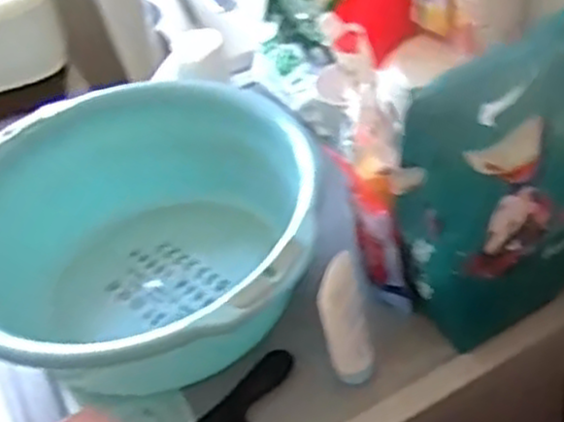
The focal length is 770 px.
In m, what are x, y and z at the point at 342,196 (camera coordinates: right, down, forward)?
(0.058, -0.014, 0.730)

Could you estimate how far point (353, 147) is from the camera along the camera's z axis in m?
0.775

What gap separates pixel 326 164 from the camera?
716 millimetres

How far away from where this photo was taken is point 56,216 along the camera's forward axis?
2.857 feet

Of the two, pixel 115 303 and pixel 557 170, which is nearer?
pixel 557 170

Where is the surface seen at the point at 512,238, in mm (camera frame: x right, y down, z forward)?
(195, 23, 632)

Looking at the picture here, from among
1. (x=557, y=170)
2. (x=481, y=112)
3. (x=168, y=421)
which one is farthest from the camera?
(x=168, y=421)

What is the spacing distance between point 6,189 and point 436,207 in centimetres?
47.0

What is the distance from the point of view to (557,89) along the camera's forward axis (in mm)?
562

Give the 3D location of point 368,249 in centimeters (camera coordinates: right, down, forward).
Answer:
(8.6, 3.8, 75.1)

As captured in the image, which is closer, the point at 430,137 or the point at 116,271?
the point at 430,137

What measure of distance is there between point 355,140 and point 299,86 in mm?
218

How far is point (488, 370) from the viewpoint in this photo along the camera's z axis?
0.699m

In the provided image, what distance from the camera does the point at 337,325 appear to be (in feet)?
2.132

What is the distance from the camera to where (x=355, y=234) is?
0.751 m

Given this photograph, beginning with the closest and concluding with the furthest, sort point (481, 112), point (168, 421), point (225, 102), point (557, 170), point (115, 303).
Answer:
point (481, 112) → point (557, 170) → point (168, 421) → point (115, 303) → point (225, 102)

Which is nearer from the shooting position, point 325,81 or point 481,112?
point 481,112

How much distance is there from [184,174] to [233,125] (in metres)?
0.081

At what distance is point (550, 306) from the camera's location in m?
0.720

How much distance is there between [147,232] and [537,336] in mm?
447

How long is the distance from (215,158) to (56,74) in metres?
0.967

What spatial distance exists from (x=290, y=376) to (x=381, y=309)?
0.118 metres

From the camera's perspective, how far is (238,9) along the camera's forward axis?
4.510ft
